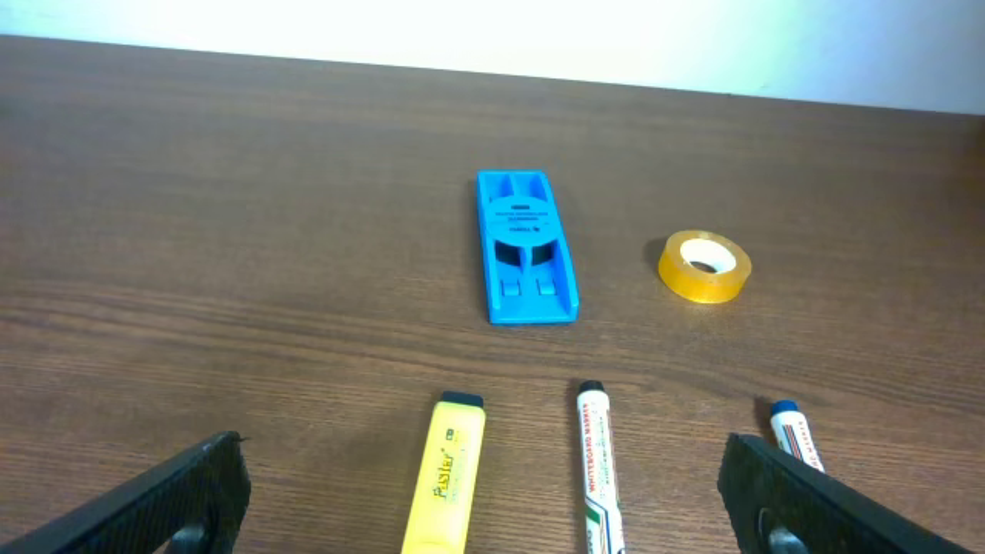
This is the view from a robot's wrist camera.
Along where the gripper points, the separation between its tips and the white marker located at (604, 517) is 7.8 centimeters.
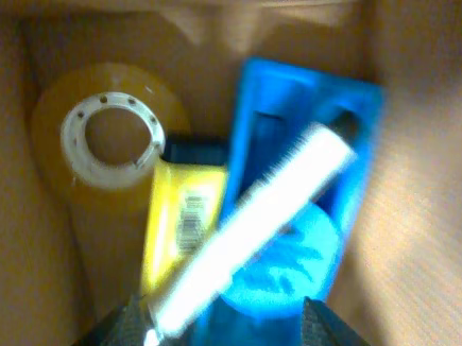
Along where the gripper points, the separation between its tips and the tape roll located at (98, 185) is 4.8 centimeters.
